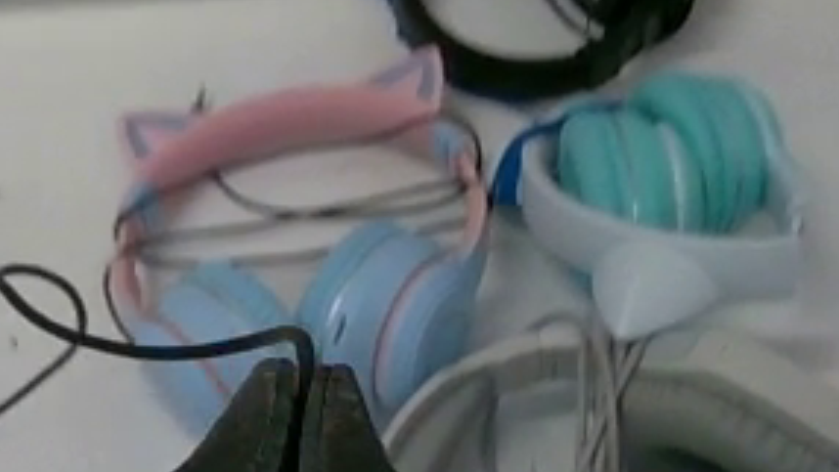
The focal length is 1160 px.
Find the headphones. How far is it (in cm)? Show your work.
Location: (638, 192)
Opposite edges: (549, 251), (790, 159)
Span in pixels = sqrt((790 - 549)^2 + (251 - 159)^2) = 258 px
True span ≈ 11.4 cm
Distance = focal length * true span / span in pixels = 1160 * 11.4 / 258 = 51.3 cm
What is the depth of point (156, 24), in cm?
67.5
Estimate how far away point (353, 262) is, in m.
0.470
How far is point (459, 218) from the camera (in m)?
0.568
